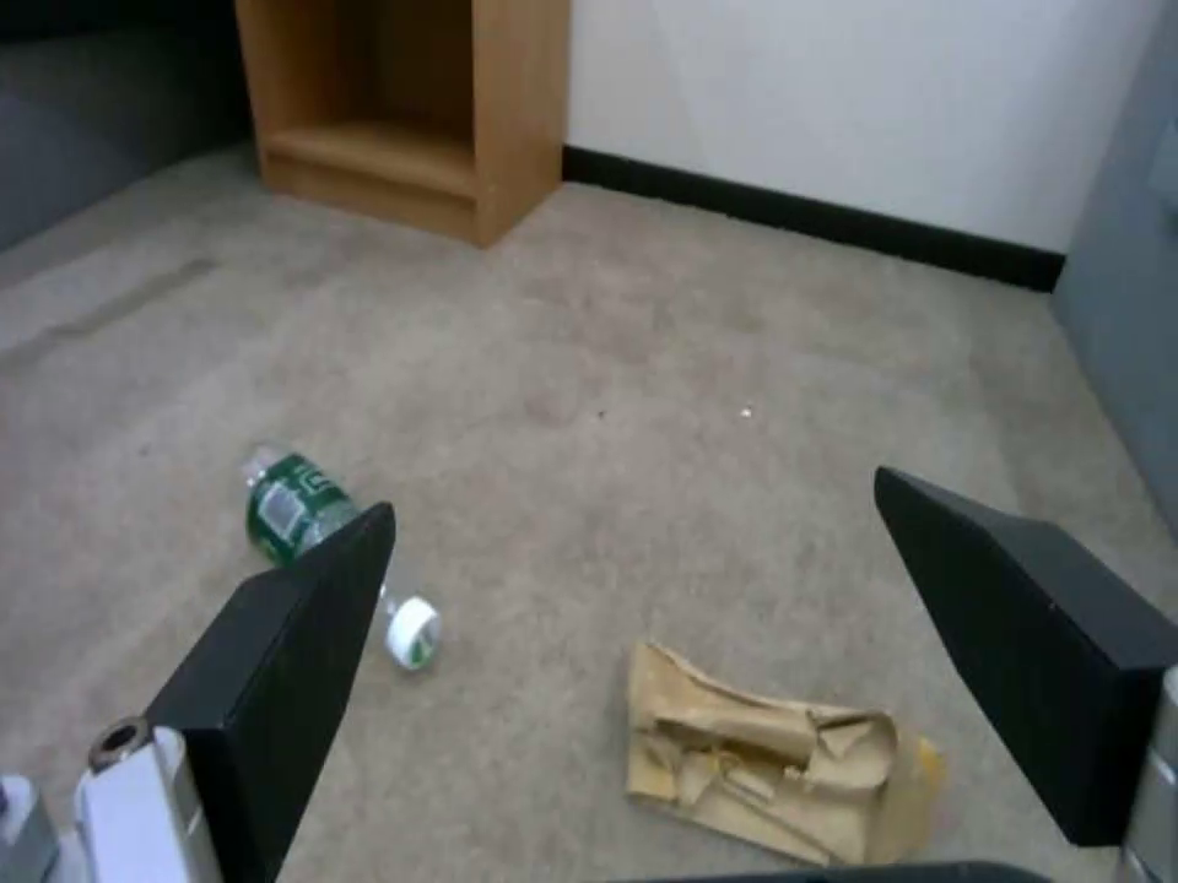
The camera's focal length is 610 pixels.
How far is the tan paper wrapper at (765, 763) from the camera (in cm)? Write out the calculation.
Actual size ≈ 16.6 cm
Edge pixels: (629, 723), (930, 813)
Apparent size = √((930 − 629)² + (813 − 723)²) = 314 px
Depth = focal length × actual size ÷ apparent size = 610 × 16.6 ÷ 314 = 32.2 cm
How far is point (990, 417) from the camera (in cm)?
67.4
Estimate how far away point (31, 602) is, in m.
0.409
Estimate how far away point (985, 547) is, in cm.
9.4
